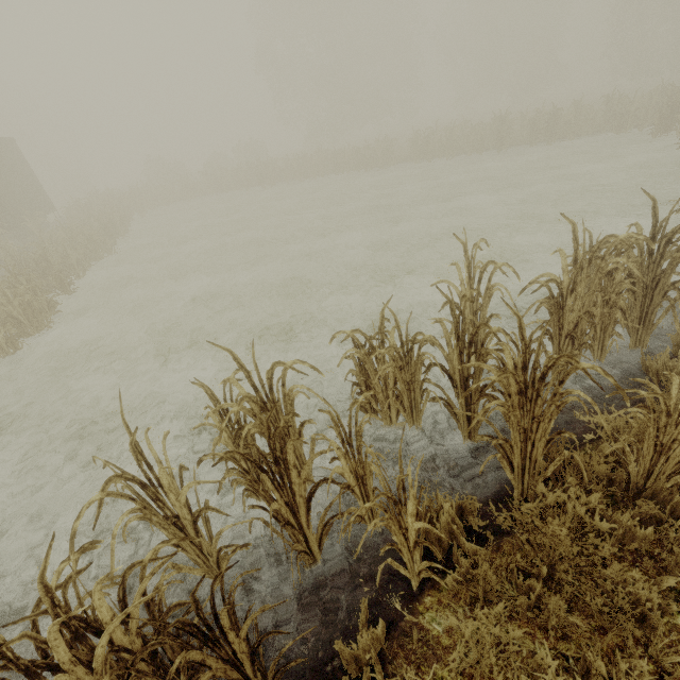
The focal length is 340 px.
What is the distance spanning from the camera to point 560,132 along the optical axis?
19.5 metres

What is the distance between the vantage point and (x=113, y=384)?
6953 mm

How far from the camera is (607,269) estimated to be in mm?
3842

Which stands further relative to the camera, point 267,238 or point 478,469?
point 267,238

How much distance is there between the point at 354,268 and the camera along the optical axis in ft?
33.1

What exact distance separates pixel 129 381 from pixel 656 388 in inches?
315

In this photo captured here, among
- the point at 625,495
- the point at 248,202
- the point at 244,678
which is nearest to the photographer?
the point at 244,678

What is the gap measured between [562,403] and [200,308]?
9.10 metres

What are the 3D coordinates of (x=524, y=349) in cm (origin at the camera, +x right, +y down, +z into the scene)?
(136, 7, 250)

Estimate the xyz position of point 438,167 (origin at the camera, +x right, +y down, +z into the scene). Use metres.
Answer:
(5.79, -10.17, 20.03)

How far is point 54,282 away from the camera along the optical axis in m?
11.2

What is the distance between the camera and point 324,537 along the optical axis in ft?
9.68

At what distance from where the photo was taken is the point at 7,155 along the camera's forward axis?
16656 mm

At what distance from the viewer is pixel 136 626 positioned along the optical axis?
1.86 metres

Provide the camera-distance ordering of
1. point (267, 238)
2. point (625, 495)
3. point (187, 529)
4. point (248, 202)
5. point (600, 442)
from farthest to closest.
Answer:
point (248, 202), point (267, 238), point (600, 442), point (625, 495), point (187, 529)

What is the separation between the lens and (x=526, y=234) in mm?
9617

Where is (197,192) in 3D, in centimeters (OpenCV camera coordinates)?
(-1227, -1263, 2919)

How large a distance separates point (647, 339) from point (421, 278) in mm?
4740

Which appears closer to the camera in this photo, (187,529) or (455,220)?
(187,529)

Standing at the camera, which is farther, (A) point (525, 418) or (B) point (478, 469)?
(B) point (478, 469)

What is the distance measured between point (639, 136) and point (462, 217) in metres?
12.4

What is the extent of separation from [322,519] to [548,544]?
1677mm

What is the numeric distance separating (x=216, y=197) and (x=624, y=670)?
30398 mm
